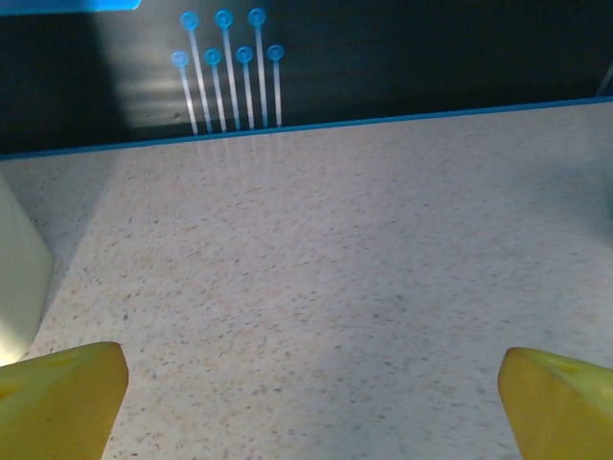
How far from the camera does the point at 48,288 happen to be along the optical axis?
30.0cm

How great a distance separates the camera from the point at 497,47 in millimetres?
491

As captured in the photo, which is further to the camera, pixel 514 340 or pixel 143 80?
pixel 143 80

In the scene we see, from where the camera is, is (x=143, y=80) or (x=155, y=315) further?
(x=143, y=80)

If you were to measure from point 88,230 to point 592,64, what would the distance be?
2.275ft

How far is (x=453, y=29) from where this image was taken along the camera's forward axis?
0.464 metres

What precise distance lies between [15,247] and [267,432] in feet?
0.720

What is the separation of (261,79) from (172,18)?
115 mm

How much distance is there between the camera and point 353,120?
52.3 cm

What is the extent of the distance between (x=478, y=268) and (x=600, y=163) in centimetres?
25.1

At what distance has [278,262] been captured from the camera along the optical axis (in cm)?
32.1

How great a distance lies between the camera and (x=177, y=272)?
1.024 feet

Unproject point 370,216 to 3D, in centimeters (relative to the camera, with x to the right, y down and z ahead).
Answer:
(6.2, -1.3, 36.3)

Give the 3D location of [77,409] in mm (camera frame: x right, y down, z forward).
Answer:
(-46, 36, 74)

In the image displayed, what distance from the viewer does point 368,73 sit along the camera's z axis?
0.482 metres

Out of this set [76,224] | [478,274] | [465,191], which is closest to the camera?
[478,274]

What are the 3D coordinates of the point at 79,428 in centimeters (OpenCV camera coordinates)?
(-4.6, 4.0, 7.5)

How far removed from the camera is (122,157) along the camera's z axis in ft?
1.429

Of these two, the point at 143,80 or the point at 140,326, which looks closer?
the point at 140,326

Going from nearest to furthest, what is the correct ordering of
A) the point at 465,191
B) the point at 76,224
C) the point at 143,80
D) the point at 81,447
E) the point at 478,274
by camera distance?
the point at 81,447 → the point at 478,274 → the point at 76,224 → the point at 465,191 → the point at 143,80

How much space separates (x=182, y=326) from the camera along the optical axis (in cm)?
27.6

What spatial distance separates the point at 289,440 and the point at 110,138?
42.5 centimetres

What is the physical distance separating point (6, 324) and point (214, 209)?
18.5 centimetres
